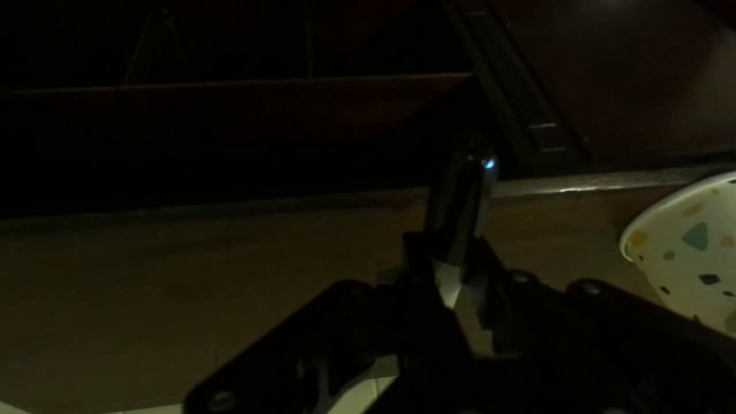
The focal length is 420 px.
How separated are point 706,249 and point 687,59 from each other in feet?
0.537

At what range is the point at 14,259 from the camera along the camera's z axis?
20.2cm

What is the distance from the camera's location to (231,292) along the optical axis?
9.78 inches

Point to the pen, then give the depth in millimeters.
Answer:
[460, 202], 137 millimeters

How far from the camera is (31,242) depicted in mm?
194

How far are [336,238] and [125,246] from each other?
0.336ft

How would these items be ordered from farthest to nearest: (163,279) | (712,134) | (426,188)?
(712,134)
(163,279)
(426,188)

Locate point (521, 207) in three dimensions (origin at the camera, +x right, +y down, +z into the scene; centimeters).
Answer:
(7.7, -0.1, 21.7)

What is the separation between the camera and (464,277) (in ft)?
0.535

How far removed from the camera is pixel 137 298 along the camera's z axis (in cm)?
24.0

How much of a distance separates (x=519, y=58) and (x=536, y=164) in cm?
11.5

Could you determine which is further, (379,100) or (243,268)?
(379,100)

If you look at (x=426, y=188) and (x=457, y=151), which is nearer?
(x=457, y=151)

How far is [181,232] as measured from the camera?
0.201 meters

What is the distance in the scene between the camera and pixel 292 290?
255 millimetres

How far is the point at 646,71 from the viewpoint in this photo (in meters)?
0.296

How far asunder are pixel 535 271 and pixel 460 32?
191 millimetres

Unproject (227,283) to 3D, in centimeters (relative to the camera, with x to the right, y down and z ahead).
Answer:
(-8.2, 4.2, 24.0)
